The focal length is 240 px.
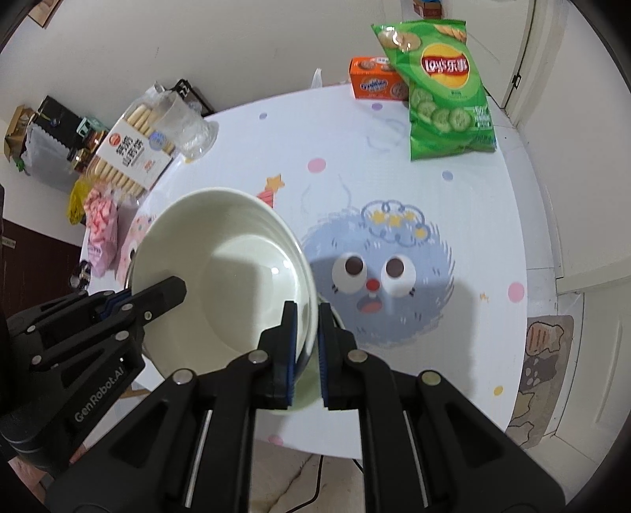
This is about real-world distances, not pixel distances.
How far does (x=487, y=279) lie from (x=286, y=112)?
385mm

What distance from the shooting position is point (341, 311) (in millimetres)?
263

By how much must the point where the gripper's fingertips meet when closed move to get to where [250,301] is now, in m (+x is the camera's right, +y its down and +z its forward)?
(-0.038, -0.001, 0.029)

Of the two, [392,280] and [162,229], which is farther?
[392,280]

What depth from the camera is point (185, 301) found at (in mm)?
153

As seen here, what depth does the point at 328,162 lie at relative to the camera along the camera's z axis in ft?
1.033

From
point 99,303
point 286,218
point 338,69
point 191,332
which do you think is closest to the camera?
point 99,303

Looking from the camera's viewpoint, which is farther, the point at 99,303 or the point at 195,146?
the point at 195,146

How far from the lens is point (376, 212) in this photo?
278mm

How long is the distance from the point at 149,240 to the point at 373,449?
14.6 cm

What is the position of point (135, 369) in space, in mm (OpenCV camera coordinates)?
(-75, 54, 78)

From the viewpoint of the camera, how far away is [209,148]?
397 millimetres

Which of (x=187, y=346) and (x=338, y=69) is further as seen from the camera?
(x=338, y=69)

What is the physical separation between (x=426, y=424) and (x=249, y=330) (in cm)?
12.9

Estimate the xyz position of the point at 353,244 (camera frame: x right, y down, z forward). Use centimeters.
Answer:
(5.6, -0.5, 27.8)

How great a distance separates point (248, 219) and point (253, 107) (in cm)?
35.6

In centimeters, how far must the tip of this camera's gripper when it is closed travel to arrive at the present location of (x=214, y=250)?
8.0

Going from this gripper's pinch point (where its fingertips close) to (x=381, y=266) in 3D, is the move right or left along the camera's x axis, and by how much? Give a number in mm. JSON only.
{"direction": "right", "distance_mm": 85}

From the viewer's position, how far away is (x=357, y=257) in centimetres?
27.2

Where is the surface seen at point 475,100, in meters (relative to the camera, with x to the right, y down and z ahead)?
(0.204, -0.177, 0.195)

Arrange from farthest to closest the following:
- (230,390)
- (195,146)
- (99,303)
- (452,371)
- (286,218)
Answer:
1. (195,146)
2. (286,218)
3. (452,371)
4. (99,303)
5. (230,390)

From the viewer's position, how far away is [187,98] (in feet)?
2.847

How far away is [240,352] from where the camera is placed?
15.5 cm

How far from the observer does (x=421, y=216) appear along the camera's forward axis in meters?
0.260

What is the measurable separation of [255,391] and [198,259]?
115 mm

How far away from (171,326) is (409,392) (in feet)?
0.470

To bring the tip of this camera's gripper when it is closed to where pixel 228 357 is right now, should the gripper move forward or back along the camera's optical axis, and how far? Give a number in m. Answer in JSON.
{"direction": "forward", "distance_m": 0.020}
